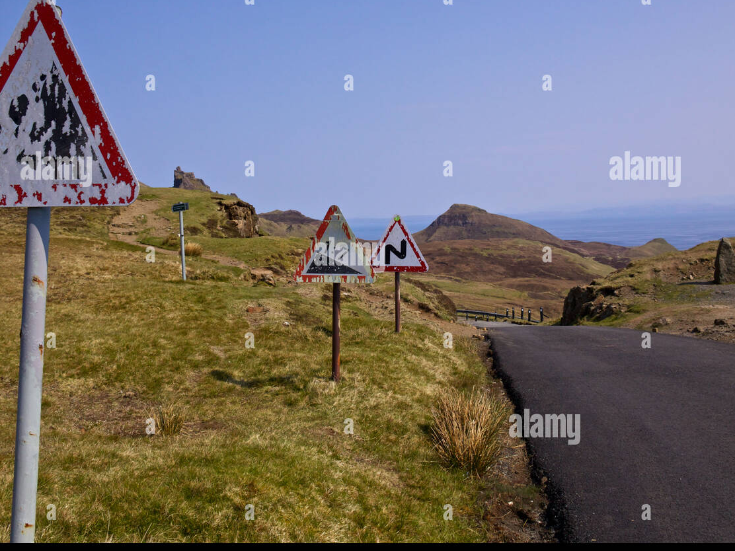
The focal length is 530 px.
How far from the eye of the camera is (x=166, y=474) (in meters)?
5.91

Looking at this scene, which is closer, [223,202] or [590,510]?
[590,510]

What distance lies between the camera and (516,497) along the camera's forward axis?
273 inches

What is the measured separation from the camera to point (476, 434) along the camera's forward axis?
788cm

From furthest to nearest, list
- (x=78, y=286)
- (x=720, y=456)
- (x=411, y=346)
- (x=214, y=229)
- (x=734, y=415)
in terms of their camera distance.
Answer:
(x=214, y=229), (x=78, y=286), (x=411, y=346), (x=734, y=415), (x=720, y=456)

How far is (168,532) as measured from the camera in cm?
474

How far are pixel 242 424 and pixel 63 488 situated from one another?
362 centimetres

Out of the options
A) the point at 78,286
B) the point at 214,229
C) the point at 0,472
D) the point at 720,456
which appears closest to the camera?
the point at 0,472

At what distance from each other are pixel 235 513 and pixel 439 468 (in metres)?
3.49

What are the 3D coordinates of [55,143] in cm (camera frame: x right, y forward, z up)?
(-171, 286, 72)

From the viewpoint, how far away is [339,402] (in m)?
9.95

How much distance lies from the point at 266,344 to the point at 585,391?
777cm

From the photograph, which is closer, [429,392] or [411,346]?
[429,392]

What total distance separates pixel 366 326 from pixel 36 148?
14.0 meters

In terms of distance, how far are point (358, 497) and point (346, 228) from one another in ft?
18.5

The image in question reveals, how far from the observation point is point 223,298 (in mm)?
18219

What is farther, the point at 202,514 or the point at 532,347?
the point at 532,347

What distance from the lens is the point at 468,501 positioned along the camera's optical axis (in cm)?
684

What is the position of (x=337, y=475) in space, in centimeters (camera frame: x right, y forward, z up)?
(-38, 662, -252)

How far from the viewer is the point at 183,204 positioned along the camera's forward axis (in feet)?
69.6

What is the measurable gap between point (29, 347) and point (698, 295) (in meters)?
28.8

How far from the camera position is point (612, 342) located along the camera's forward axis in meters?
16.4

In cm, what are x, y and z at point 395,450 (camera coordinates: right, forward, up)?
(43, 813, -269)
